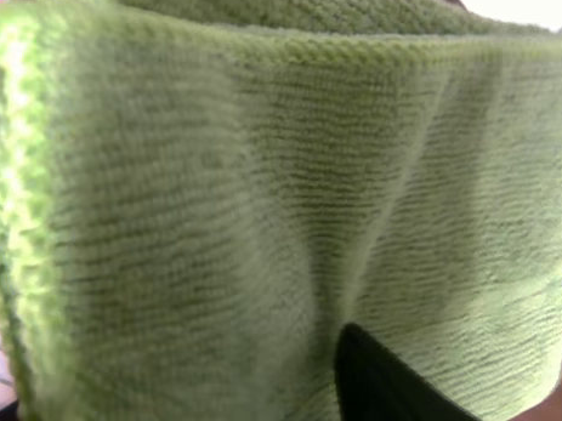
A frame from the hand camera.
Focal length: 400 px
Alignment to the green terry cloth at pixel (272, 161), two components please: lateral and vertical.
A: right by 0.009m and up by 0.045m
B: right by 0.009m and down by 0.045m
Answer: A
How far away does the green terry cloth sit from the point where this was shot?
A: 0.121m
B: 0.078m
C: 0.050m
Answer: B
